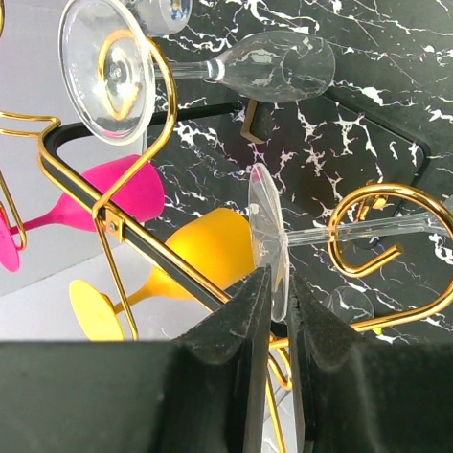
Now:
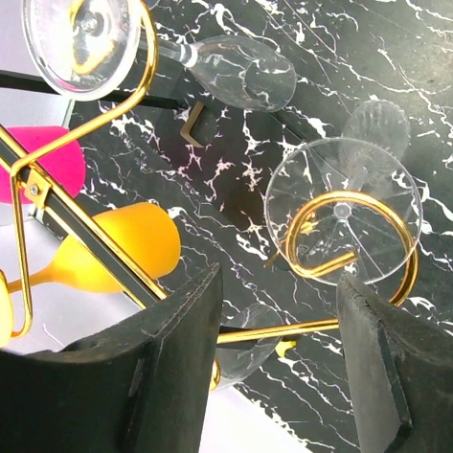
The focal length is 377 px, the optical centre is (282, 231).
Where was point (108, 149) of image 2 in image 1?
[183, 162]
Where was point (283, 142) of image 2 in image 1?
[339, 120]
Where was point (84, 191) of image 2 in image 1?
[171, 204]
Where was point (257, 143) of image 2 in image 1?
[314, 127]
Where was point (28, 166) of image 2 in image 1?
[103, 206]
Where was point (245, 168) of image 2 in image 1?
[308, 154]
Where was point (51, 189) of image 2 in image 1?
[124, 223]
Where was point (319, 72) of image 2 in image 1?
[364, 37]
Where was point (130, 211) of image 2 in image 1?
[206, 220]
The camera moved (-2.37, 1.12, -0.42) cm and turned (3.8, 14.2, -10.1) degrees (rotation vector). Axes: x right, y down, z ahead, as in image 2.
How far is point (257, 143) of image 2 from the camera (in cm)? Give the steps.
Same point in image 1: (314, 127)
Lens distortion: small
With the camera's turn undone = (314, 127) rotated by (-3.8, -14.2, 10.1) degrees = (236, 152)
Shift in x = 236 − 257 = -21 px
Pixels from centre = 236 − 282 = -46 px
Depth = (focal length × move right − pixels from centre × move ahead) ÷ shift = (377 × (-2.37) − (-46) × (-0.42)) ÷ (-21) = (-893.49 − 19.32) ÷ (-21) = -912.81 ÷ (-21) = 43.5 cm
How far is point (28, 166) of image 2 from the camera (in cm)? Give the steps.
Same point in image 1: (103, 206)
Lens distortion: small
With the camera's turn undone = (103, 206) rotated by (-3.8, -14.2, 10.1) degrees = (-21, 184)
Shift in x = -21 − 28 = -49 px
Pixels from centre = -21 − 282 = -303 px
Depth = (focal length × move right − pixels from centre × move ahead) ÷ shift = (377 × (-2.37) − (-303) × (-0.42)) ÷ (-49) = (-893.49 − 127.26) ÷ (-49) = -1020.75 ÷ (-49) = 20.8 cm
